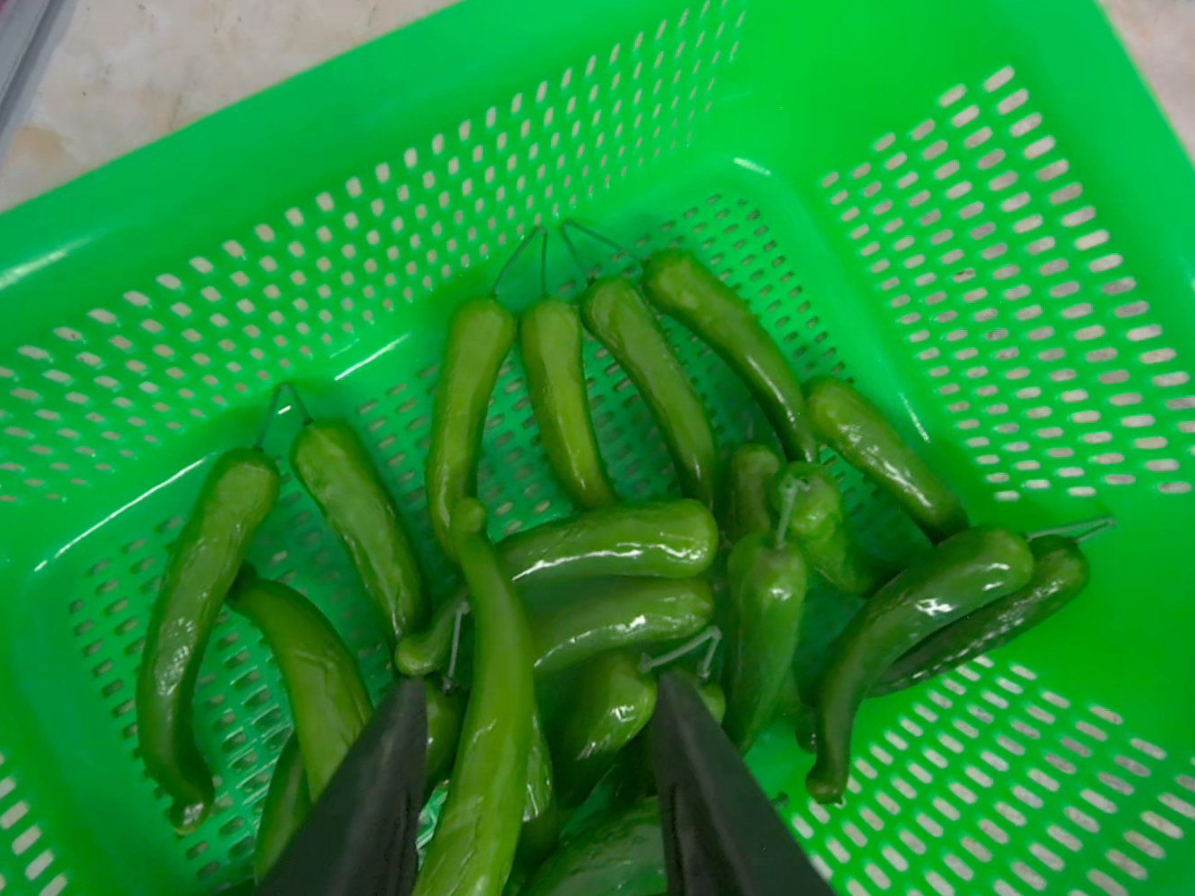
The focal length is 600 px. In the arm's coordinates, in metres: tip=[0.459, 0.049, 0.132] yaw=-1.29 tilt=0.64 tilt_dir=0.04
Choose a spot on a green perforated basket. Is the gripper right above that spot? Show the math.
Green perforated basket: pixel (902, 39)
Going straight down, the gripper lands at: (506, 626)
Error right in the picture: about 0.115 m
Error up in the picture: about 0.155 m
Picture right, in the arm's axes = (cos(yaw), sin(yaw)) = (cos(-1.29), sin(-1.29)) = (0.277, -0.961)
Picture up, in the arm's axes = (-sin(yaw), cos(yaw)) = (0.961, 0.277)
Move = error right * picture right + error up * picture up = 0.115 * (0.277, -0.961) + 0.155 * (0.961, 0.277) = (0.181, -0.068) m
Goal = tip + move = (0.459, 0.049) + (0.181, -0.068) = (0.640, -0.019) m
Distance to move = sqrt(0.181^2 + (-0.068)^2) = 0.193 m
Lined up (within 0.02 m)? 0.193 >= 0.02, so no
